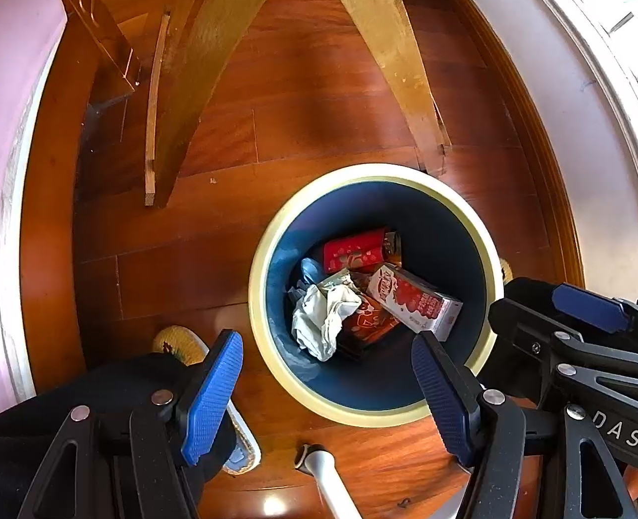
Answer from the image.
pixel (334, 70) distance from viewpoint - 52.9 cm
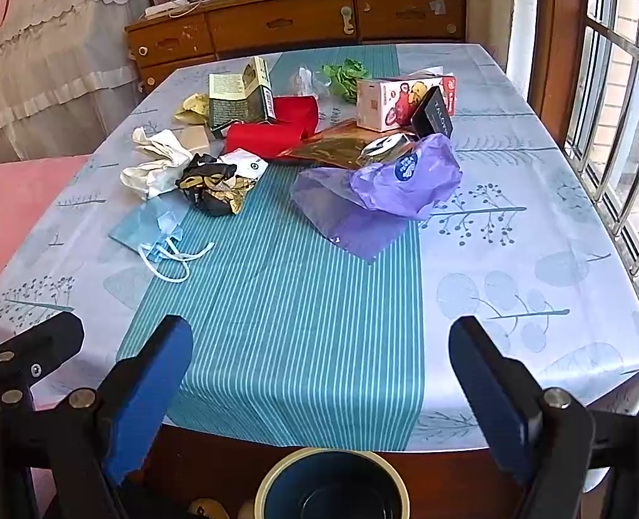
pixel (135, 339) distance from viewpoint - 28.4 cm
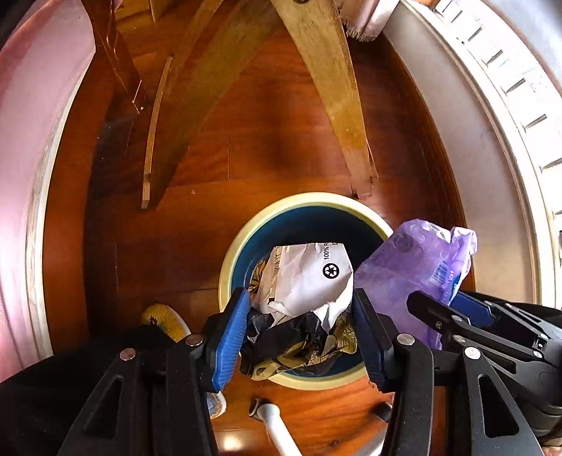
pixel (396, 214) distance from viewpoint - 56.8 cm
